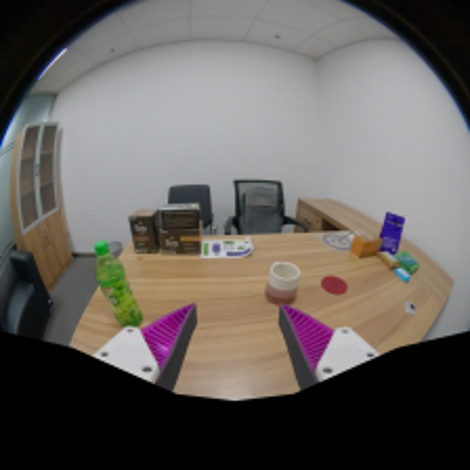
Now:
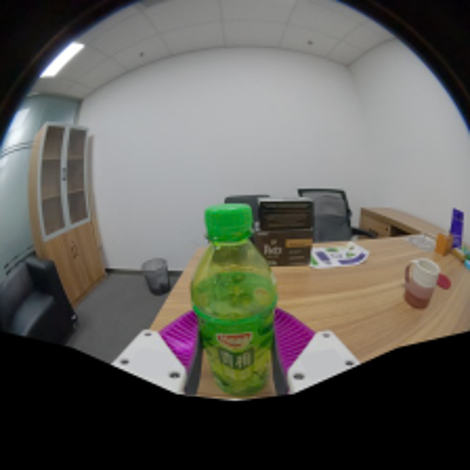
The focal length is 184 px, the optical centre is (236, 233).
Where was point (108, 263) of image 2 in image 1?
[73, 247]
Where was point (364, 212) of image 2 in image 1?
[300, 203]
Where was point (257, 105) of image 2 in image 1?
[208, 100]
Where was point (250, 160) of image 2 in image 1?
[196, 151]
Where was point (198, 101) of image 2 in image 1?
[154, 96]
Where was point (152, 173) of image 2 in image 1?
[110, 163]
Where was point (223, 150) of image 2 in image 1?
[172, 142]
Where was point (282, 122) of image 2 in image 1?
[230, 116]
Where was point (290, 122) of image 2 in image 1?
[238, 116]
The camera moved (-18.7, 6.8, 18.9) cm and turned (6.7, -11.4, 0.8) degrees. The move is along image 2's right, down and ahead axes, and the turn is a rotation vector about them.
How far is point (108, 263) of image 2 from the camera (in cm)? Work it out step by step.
Same point in image 1: (73, 247)
Lens distortion: too large to triangulate
Estimated depth ≈ 194.3 cm
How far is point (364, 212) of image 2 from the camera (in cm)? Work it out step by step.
Same point in image 1: (300, 203)
Lens distortion: too large to triangulate
Estimated depth ≈ 122.4 cm
